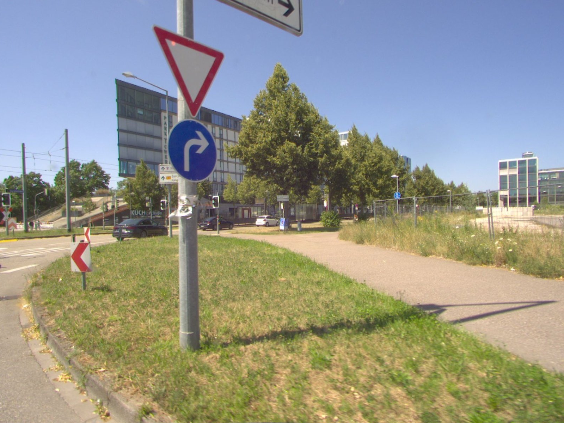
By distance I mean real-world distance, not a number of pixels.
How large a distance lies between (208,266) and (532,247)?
7.53 m

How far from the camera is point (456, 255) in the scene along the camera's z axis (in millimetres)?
10100

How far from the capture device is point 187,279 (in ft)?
24.0

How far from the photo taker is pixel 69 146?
95.9ft

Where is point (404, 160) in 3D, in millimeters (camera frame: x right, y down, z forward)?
(19796, -7991, 57251)

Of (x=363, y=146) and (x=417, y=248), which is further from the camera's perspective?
(x=363, y=146)

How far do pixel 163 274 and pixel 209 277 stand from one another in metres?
1.22

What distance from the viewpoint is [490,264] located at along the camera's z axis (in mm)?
8854

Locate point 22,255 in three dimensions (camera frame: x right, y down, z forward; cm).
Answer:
(-1023, 167, 1316)

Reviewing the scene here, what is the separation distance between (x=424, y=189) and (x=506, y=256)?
3078 inches

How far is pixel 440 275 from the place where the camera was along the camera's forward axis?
8067 millimetres

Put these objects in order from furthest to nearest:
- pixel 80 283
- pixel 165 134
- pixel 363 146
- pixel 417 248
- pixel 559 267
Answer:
1. pixel 363 146
2. pixel 417 248
3. pixel 559 267
4. pixel 80 283
5. pixel 165 134

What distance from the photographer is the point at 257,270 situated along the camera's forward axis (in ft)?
28.0

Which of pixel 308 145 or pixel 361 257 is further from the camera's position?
pixel 308 145

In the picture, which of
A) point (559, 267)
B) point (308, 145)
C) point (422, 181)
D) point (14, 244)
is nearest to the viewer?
point (559, 267)

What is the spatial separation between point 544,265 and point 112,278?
8.97 meters

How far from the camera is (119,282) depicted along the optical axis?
272 inches

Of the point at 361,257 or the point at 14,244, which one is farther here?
the point at 14,244

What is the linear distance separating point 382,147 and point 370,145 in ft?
27.7

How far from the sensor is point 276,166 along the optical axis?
31029 millimetres

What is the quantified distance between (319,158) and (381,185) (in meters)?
19.4

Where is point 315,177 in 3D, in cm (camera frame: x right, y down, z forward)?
(286, -280, 3023)

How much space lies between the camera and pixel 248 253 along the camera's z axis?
40.2 feet
